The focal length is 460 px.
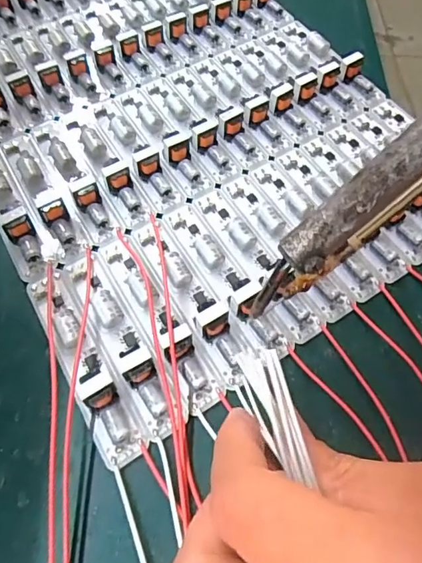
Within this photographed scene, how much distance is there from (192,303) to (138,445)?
0.051m

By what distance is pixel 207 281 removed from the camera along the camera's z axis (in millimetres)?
184

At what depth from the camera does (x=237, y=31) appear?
24.3 cm

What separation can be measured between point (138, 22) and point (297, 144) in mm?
122

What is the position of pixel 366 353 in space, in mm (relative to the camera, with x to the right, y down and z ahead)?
(57, 25, 176)

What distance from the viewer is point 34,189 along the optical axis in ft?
0.660

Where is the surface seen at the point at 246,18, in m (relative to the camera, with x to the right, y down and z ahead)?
(0.021, -0.153, 0.248)

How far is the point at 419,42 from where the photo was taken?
1.336 m

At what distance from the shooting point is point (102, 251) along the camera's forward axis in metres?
0.188

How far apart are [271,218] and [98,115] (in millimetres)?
104

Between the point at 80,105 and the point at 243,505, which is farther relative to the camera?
the point at 80,105

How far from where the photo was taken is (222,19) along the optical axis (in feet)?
0.808

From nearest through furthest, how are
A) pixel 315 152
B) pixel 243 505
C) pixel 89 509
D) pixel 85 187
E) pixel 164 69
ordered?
pixel 243 505, pixel 89 509, pixel 85 187, pixel 315 152, pixel 164 69

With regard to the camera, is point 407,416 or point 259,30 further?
point 259,30

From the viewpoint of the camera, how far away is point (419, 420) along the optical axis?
0.167 meters

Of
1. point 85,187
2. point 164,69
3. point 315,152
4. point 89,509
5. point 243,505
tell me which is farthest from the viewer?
point 164,69

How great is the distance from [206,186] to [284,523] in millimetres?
136

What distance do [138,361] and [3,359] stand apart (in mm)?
53

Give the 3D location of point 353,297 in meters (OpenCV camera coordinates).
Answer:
(0.055, 0.005, 0.182)

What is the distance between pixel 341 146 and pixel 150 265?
10.8 centimetres

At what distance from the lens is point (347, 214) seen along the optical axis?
13.2cm

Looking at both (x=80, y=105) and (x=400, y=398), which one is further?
(x=80, y=105)

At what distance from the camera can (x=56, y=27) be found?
0.820ft
